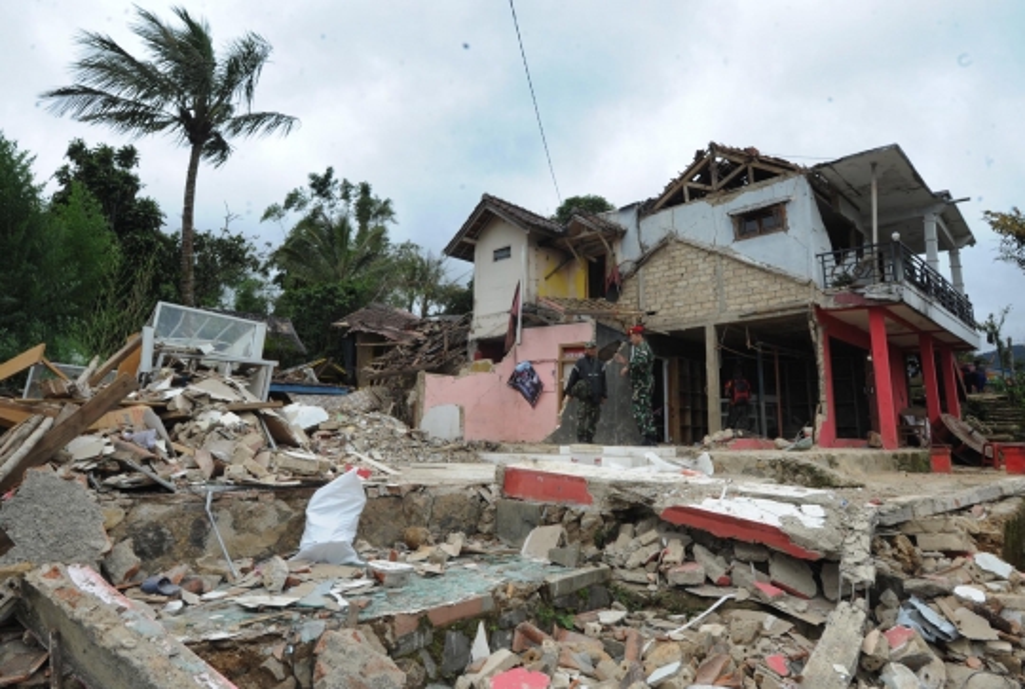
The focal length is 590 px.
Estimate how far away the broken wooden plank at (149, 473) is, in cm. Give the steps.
Opposite edges: (115, 454), (176, 489)
Actual span ≈ 45.3 cm
Span in the image = √((176 − 115)² + (489 − 454)²) = 70 px
Distance = focal length × actual span ÷ span in the image = 590 × 45.3 ÷ 70 = 381.8 cm
